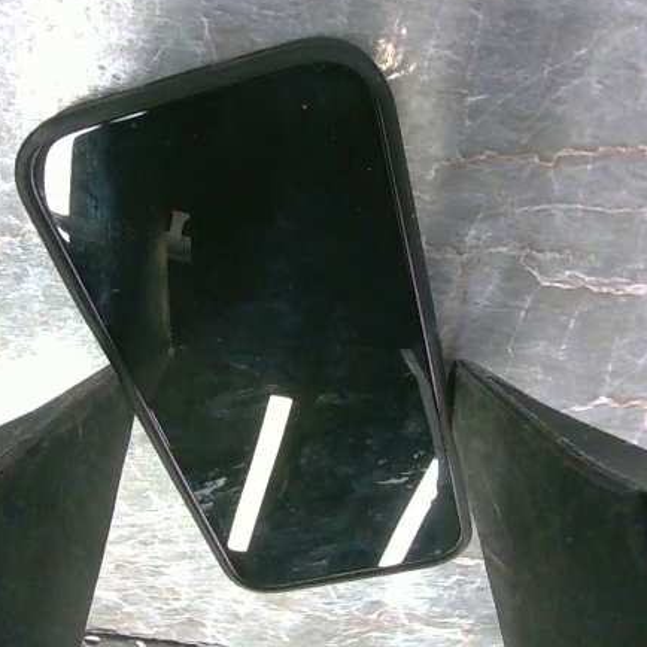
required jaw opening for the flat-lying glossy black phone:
8 centimeters
